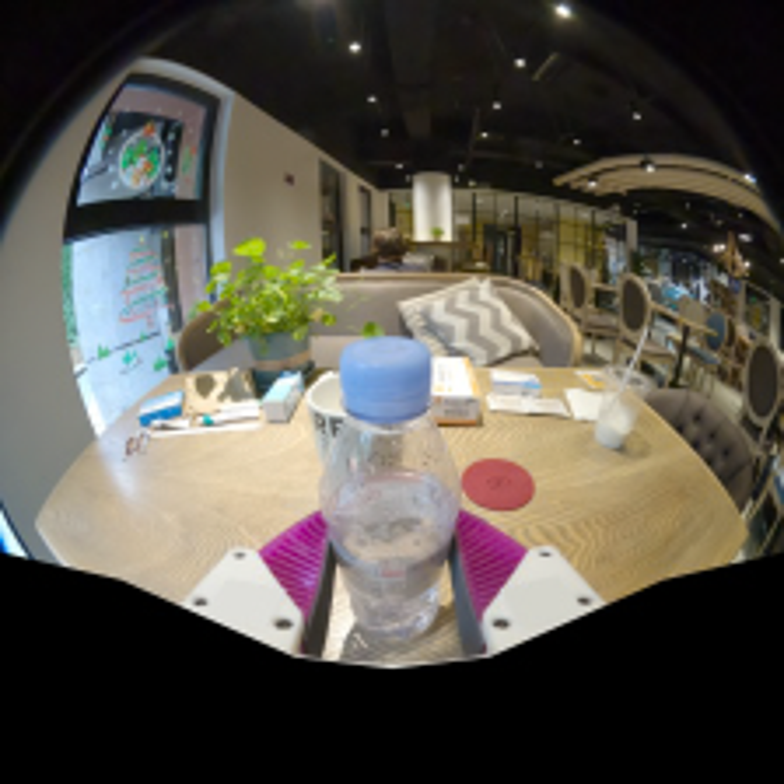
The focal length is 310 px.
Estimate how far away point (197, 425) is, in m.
0.451
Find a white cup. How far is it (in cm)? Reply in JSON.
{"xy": [327, 414], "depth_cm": 24.2}
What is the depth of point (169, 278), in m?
1.272
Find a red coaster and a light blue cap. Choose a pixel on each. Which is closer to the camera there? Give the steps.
Red coaster: at (502, 484), depth ≈ 33.4 cm
Light blue cap: at (383, 379), depth ≈ 8.5 cm
Depths: 8.5 < 33.4
Closer to the camera: light blue cap
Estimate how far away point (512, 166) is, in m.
4.155
